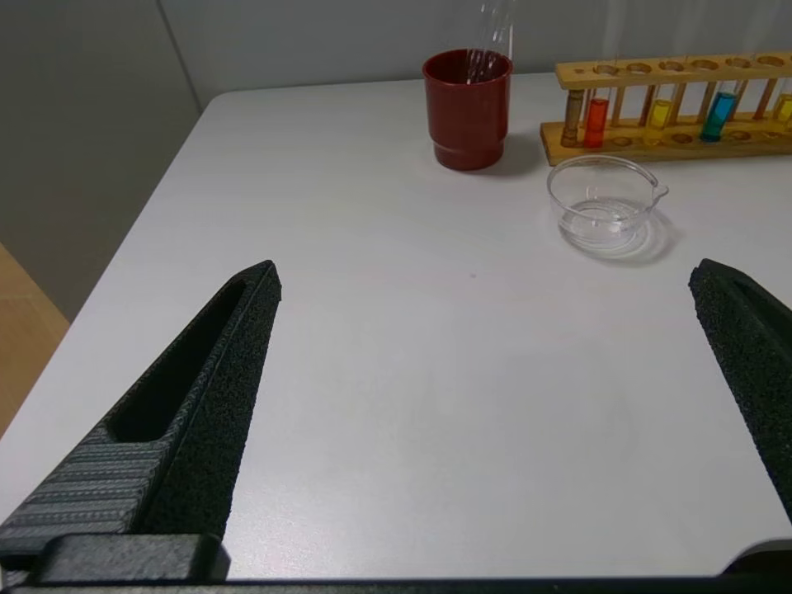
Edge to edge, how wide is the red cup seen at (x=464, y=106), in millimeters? Roughly 74 mm.
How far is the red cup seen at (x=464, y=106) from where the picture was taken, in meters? Roughly 0.469 m from the viewpoint.
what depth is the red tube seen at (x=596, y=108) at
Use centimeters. Looks like 49.4 cm.
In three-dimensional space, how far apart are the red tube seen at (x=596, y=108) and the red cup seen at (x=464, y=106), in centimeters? They're about 12.6 cm apart.
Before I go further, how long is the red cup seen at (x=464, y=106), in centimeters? Best guess, 11.3 cm.
